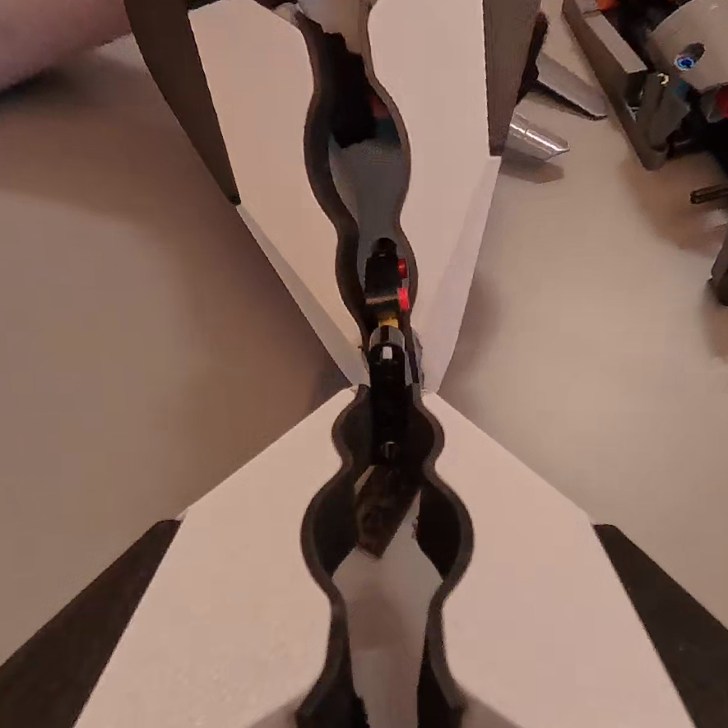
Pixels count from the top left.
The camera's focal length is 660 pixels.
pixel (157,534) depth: 9.1 cm
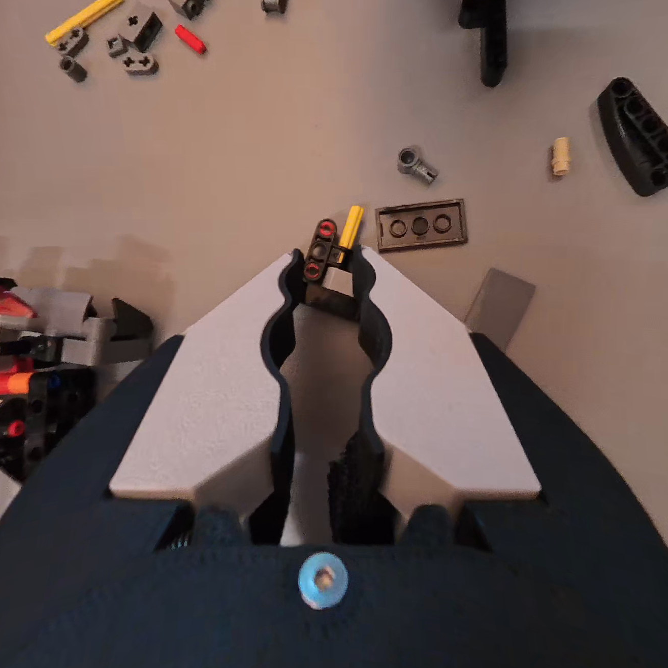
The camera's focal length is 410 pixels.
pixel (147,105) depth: 16.5 cm
